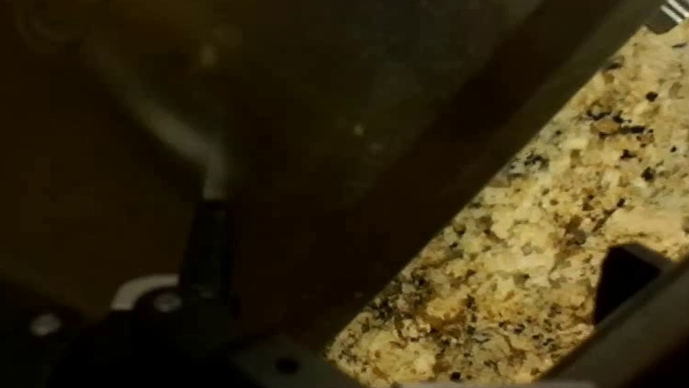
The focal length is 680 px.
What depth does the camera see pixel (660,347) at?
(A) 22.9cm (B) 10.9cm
B
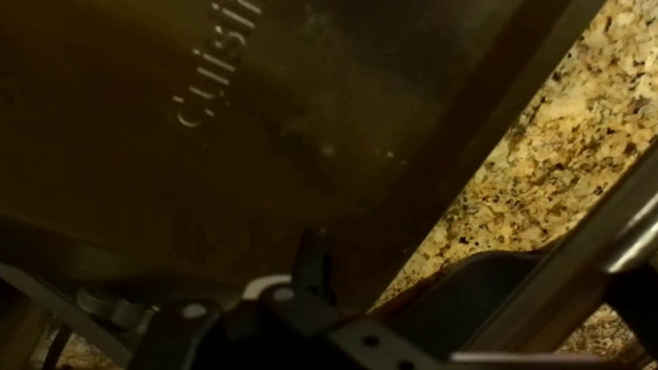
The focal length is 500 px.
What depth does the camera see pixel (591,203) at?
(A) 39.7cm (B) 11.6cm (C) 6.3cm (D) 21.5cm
A
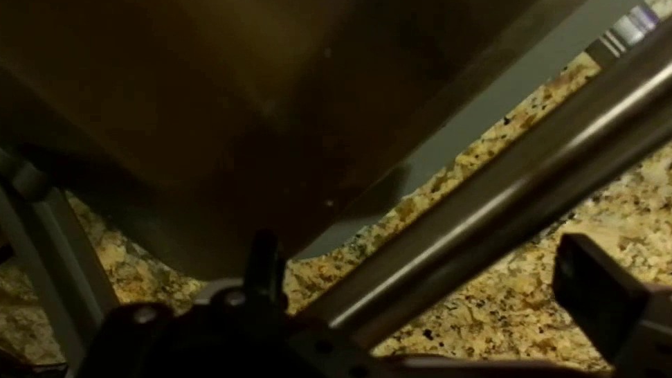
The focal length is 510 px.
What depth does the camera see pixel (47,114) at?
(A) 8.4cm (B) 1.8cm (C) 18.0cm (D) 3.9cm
C
